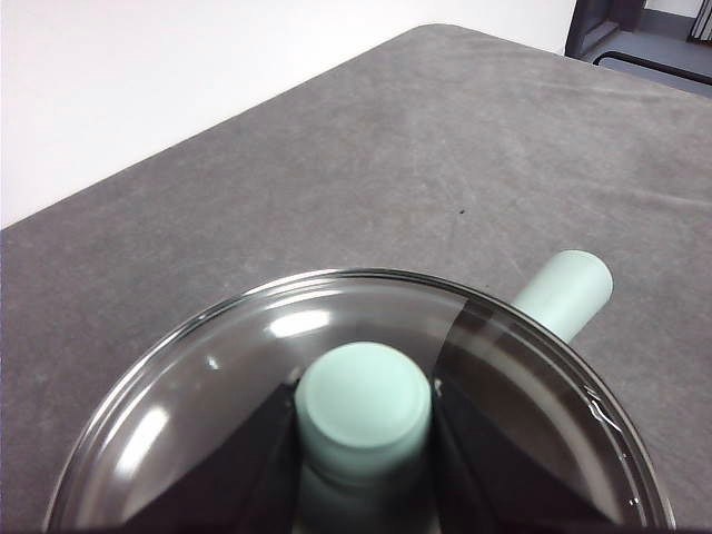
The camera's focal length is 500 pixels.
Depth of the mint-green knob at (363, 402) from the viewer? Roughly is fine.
The depth is 4 in.

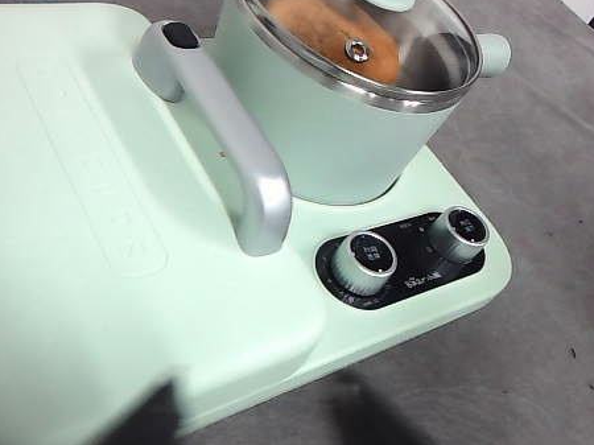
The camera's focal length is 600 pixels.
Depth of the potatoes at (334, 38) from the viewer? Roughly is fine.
The depth is 14 in.

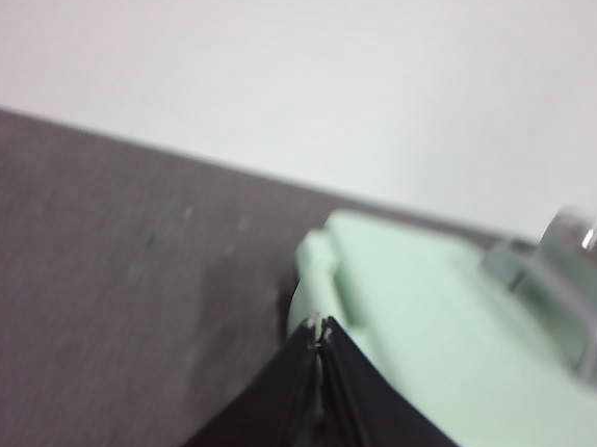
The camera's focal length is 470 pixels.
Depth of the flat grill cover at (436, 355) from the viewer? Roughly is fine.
The depth is 11 in.

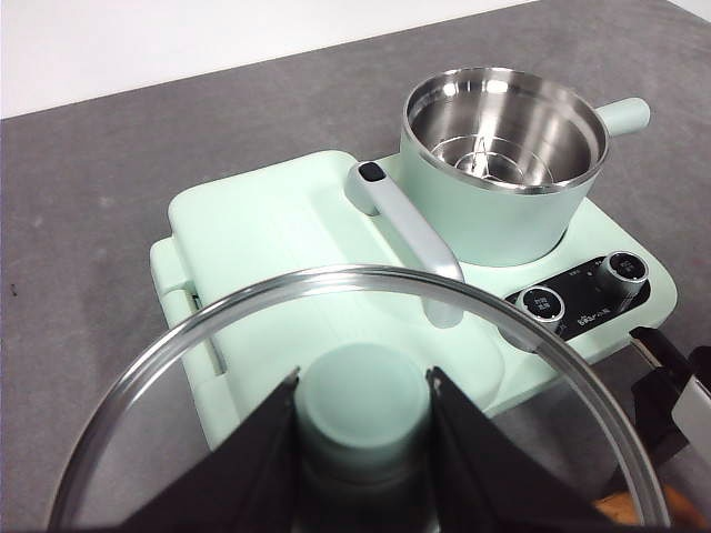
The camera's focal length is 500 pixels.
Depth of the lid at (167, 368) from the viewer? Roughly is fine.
The depth is 6 in.

